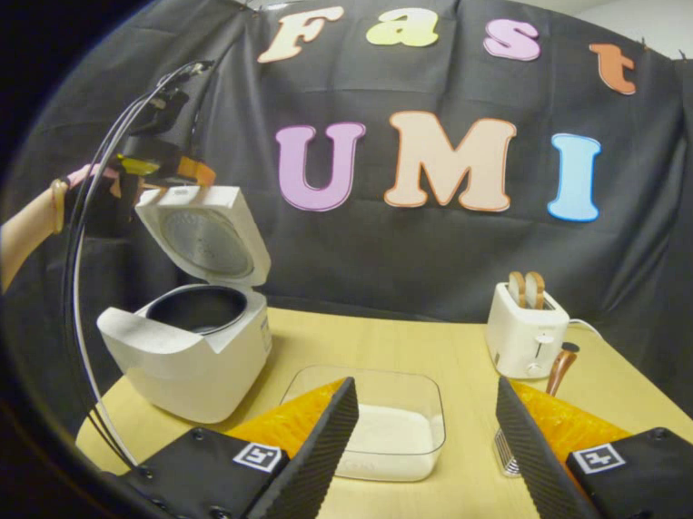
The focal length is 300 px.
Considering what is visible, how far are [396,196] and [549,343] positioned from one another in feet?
1.887

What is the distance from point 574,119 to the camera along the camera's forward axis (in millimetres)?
575

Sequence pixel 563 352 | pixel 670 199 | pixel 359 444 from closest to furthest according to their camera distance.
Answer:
pixel 563 352 < pixel 359 444 < pixel 670 199

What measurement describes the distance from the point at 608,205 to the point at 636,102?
50.4 centimetres

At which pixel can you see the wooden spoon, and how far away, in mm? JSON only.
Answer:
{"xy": [560, 368], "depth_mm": 278}

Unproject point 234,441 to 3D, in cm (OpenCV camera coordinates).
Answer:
(-4.6, 6.9, 7.7)

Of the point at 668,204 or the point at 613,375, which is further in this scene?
the point at 668,204

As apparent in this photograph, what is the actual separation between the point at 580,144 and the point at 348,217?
0.759 meters

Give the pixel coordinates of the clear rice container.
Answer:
[386,427]

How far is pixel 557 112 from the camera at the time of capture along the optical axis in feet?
1.936

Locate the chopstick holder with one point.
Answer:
[504,450]

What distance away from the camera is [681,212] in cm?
43.7

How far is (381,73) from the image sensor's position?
2.276 feet

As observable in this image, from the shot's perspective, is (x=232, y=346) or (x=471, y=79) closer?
(x=232, y=346)

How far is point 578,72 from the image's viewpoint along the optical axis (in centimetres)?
52.1

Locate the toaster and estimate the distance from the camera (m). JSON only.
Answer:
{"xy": [525, 337], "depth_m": 0.432}

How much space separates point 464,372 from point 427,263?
389mm

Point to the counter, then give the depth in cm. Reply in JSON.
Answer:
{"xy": [418, 359], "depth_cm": 57.6}

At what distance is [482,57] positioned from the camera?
61.3 cm

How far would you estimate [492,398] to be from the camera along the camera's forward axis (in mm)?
419

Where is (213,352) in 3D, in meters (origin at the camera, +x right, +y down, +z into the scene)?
(-0.190, 0.134, 0.344)

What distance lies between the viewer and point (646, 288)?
558mm
